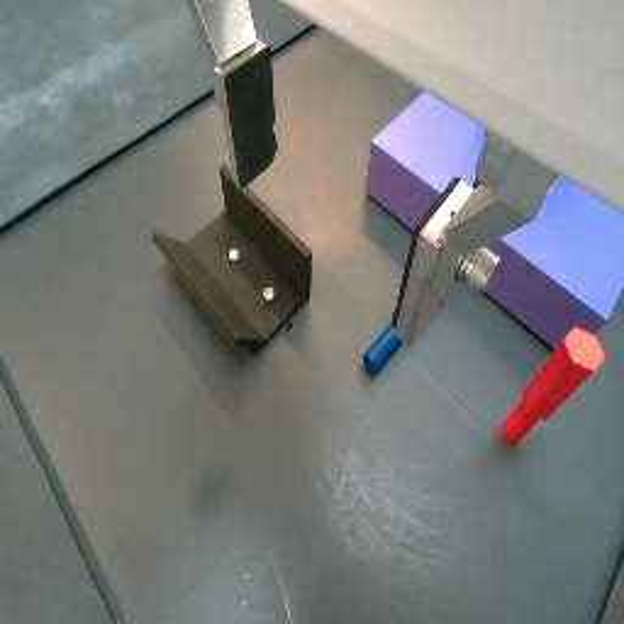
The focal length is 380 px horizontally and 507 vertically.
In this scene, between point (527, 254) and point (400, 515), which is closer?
point (400, 515)

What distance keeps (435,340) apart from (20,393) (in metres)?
0.355

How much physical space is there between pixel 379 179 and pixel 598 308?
0.681 feet

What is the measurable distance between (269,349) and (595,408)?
275 mm

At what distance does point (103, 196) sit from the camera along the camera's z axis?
0.415 m

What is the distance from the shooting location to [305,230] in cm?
39.6

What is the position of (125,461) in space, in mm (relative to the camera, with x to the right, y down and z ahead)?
(-138, 87, 290)

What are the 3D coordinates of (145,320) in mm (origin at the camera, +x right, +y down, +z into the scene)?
(-146, 6, 346)

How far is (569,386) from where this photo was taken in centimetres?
23.0

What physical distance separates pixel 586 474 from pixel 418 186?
224mm

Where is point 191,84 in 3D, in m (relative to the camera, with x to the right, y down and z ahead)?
(-0.144, -0.216, 0.479)

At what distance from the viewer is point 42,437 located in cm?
29.8

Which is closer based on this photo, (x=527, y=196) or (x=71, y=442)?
(x=527, y=196)

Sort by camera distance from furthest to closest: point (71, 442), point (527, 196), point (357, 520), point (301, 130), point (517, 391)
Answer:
point (301, 130)
point (517, 391)
point (71, 442)
point (357, 520)
point (527, 196)

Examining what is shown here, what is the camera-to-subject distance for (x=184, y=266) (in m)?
0.328

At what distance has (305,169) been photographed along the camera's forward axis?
43.7 centimetres

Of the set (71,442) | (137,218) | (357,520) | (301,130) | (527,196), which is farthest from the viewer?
(301,130)

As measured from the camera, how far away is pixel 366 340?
0.339 m

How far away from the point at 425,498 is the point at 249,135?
0.228 m

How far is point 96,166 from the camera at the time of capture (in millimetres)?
435

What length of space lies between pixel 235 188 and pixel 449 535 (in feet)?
0.923

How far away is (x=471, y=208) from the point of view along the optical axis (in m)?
0.095

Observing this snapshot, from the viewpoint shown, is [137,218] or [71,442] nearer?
[71,442]
